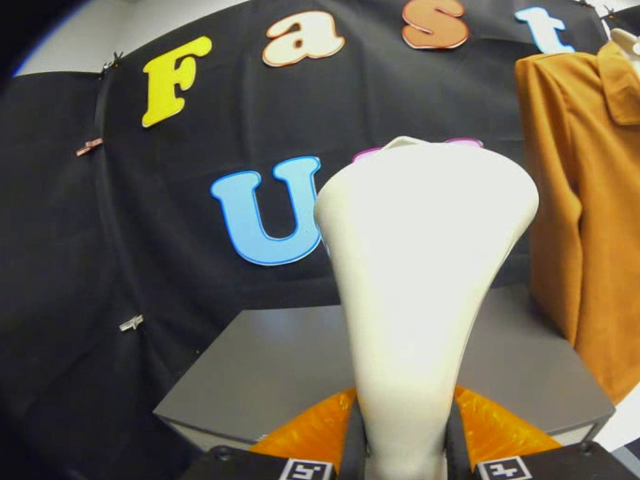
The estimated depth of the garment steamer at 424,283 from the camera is 4.2 in.
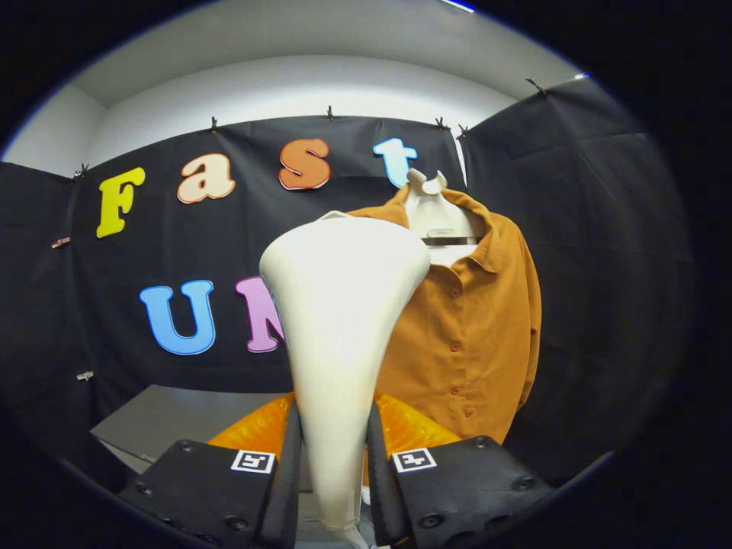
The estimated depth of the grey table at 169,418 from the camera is 12.5 in.
